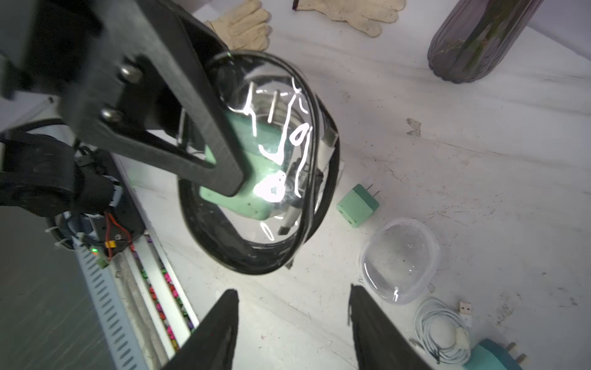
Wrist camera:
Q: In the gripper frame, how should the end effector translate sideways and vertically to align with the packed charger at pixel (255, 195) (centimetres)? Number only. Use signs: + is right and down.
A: (-1.8, -3.6)
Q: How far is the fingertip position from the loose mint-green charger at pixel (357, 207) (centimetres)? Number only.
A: 21.5
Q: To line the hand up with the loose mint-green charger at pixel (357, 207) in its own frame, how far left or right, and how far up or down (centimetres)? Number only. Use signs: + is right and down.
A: (9.0, 7.2)
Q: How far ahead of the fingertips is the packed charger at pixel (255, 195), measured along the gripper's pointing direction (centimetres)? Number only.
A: 2.6
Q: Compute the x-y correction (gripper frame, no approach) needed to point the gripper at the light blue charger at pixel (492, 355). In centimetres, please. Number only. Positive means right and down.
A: (22.2, 17.6)
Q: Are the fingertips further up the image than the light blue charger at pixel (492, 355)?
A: yes
